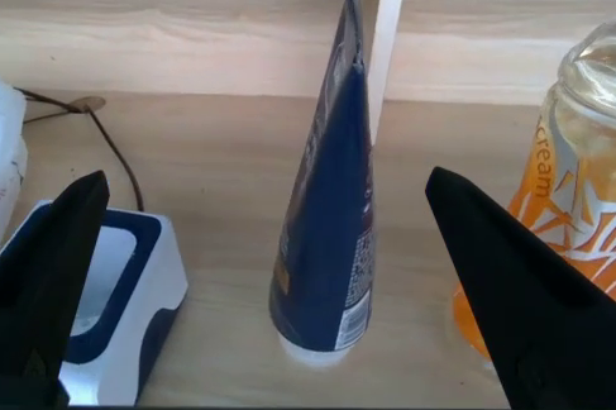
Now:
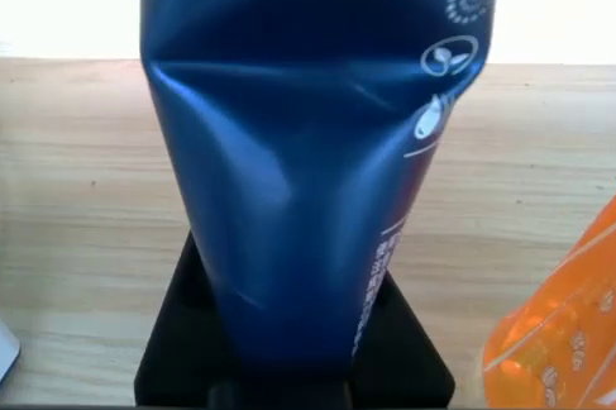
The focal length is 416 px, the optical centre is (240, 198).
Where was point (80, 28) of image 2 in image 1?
[173, 72]
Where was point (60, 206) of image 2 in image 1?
[183, 205]
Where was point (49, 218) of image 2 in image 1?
[178, 212]
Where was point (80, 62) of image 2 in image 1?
[170, 97]
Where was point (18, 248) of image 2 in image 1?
hidden
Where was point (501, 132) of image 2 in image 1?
[484, 159]
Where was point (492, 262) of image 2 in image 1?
hidden
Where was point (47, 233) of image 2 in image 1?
[179, 222]
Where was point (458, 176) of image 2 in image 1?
hidden
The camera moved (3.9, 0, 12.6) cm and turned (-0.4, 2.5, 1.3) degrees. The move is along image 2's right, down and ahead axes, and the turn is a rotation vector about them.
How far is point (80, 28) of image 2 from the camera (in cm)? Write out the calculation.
Same point in image 1: (173, 72)
Lens distortion: small
Without the rotation = (173, 72) rotated by (0.4, -2.5, -1.3) degrees = (151, 70)
Parallax in x = 151 - 80 = 71 px
Pixels from centre = 151 - 240 = -89 px
Depth = (focal length * move right - pixels from centre * move ahead) / parallax = (416 * 3.9 - (-89) * 12.6) / 71 = (1622.4 - (-1121.4)) / 71 = 2743.8 / 71 = 38.6 cm
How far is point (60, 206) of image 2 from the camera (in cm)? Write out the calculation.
Same point in image 1: (183, 205)
Lens distortion: small
Without the rotation = (183, 205) rotated by (0.4, -2.5, -1.3) degrees = (165, 204)
Parallax in x = 165 - 60 = 105 px
Pixels from centre = 165 - 240 = -75 px
Depth = (focal length * move right - pixels from centre * move ahead) / parallax = (416 * 3.9 - (-75) * 12.6) / 105 = (1622.4 - (-945)) / 105 = 2567.4 / 105 = 24.5 cm
